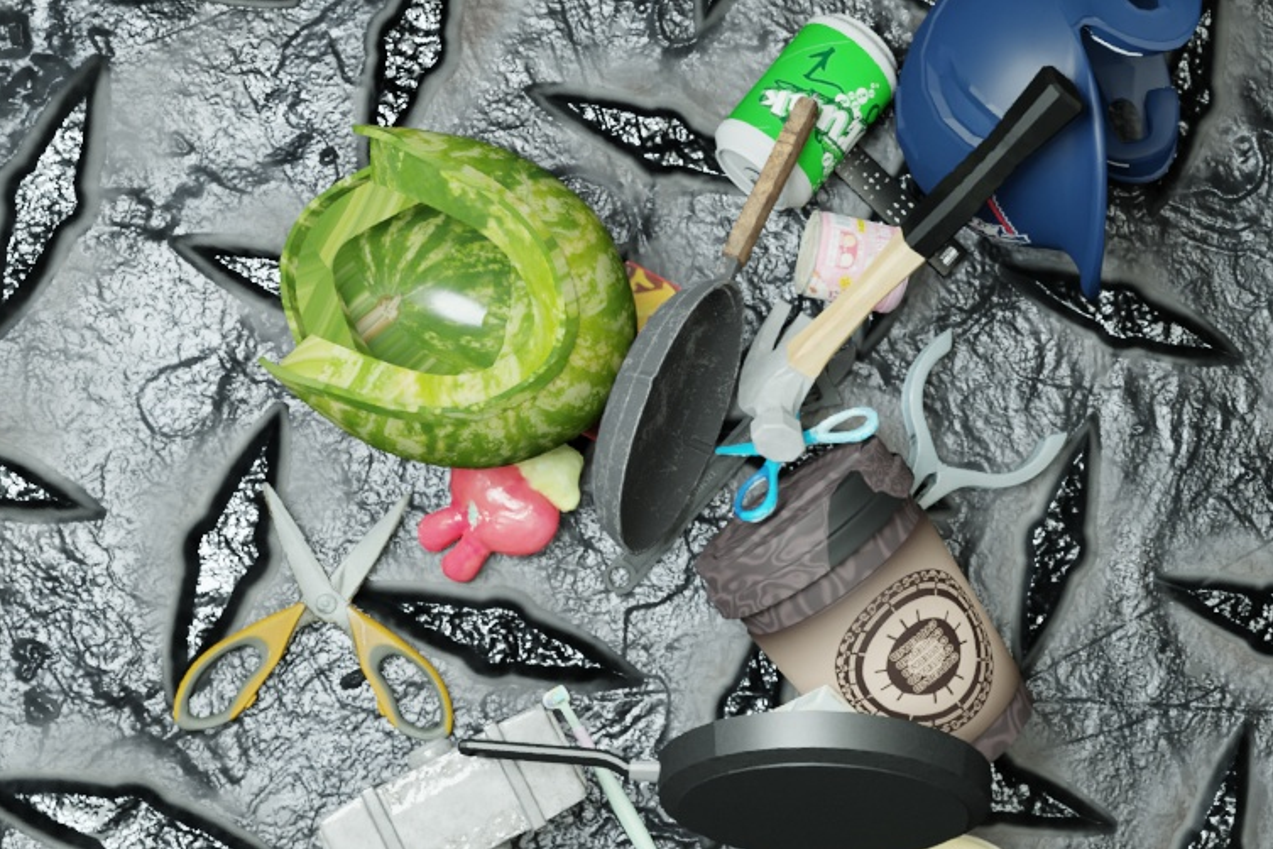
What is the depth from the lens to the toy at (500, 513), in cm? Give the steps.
Opposite edges: (417, 533), (584, 463)
True size across the view ≈ 13.2 cm
Size in the image = sqrt((584 - 417)^2 + (533 - 463)^2) = 181 px
Focal length ≈ 1550 px
Distance from the camera = focal length * true size / size in the image = 1550 * 13.2 / 181 = 113.0 cm
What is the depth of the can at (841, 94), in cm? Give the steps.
Opposite edges: (875, 31), (740, 190)
True size across the view ≈ 15.9 cm
Size in the image = sqrt((875 - 740)^2 + (190 - 31)^2) = 209 px
Distance from the camera = focal length * true size / size in the image = 1550 * 15.9 / 209 = 117.9 cm
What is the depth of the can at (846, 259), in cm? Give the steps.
Opposite edges: (797, 257), (906, 279)
True size across the view ≈ 8.6 cm
Size in the image = sqrt((906 - 797)^2 + (279 - 257)^2) = 111 px
Distance from the camera = focal length * true size / size in the image = 1550 * 8.6 / 111 = 120.1 cm
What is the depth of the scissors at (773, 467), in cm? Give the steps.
Opposite edges: (715, 455), (874, 411)
True size across the view ≈ 12.0 cm
Size in the image = sqrt((874 - 715)^2 + (455 - 411)^2) = 165 px
Distance from the camera = focal length * true size / size in the image = 1550 * 12.0 / 165 = 112.7 cm
